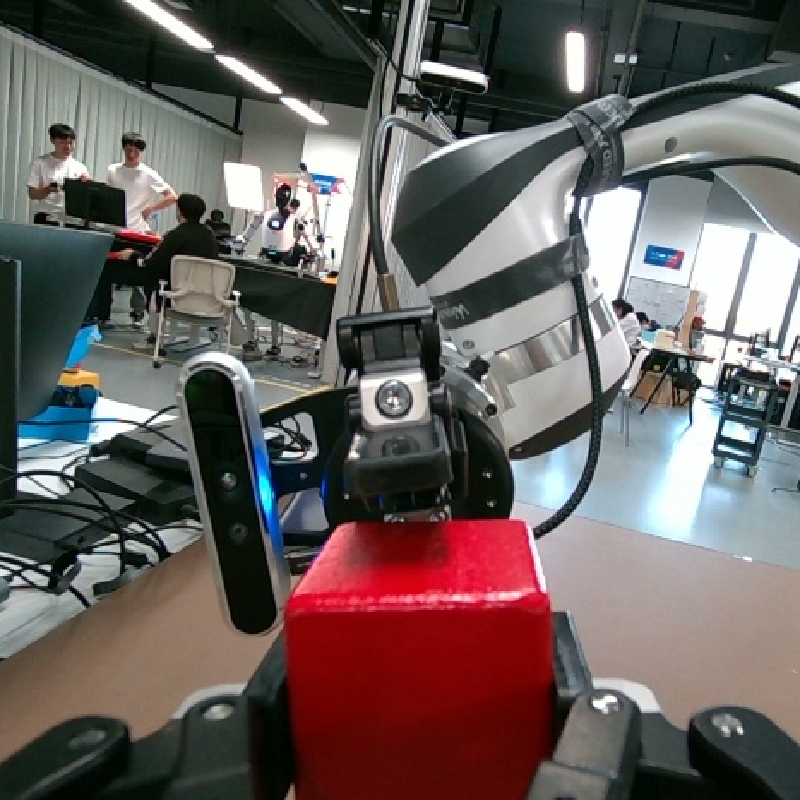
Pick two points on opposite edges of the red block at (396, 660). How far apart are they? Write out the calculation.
Actual span: about 4.9 cm
Edge pixels: (286, 660), (550, 660)
Apparent span = 550 - 286 = 264 px
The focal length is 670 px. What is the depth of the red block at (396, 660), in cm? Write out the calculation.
Depth = focal length * actual span / apparent span = 670 * 4.9 / 264 = 12.4 cm
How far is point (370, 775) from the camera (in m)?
0.12
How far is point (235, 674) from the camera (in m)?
0.65
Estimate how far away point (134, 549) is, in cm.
83.9
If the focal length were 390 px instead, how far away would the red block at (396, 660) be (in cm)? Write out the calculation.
Depth = focal length * actual span / apparent span = 390 * 4.9 / 264 = 7.2 cm
